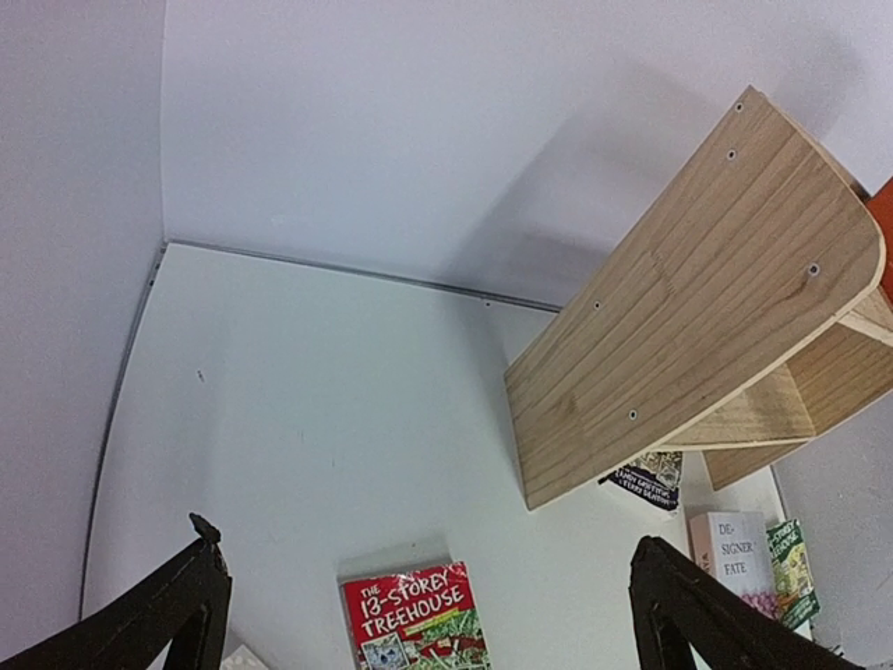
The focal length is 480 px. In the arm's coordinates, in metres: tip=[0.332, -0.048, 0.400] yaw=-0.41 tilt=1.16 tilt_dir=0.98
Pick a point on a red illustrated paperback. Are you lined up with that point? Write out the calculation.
Red illustrated paperback: at (413, 620)
Where the gripper would land if lowered vertically: (280, 624)
Gap right in the picture ≈ 0.129 m
Gap up in the picture ≈ 0.016 m
Picture right, in the arm's axes = (cos(yaw), sin(yaw)) = (cos(-0.41), sin(-0.41)) = (0.917, -0.399)
Picture up, in the arm's axes = (-sin(yaw), cos(yaw)) = (0.399, 0.917)
Move = gap right * picture right + gap up * picture up = 0.129 * (0.917, -0.399) + 0.016 * (0.399, 0.917) = (0.125, -0.037) m
New position = tip + move = (0.332, -0.048) + (0.125, -0.037) = (0.457, -0.085) m
Length of the move = sqrt(0.125^2 + (-0.037)^2) = 0.130 m
Lined up (within 0.02 m)? 0.130 >= 0.02, so no
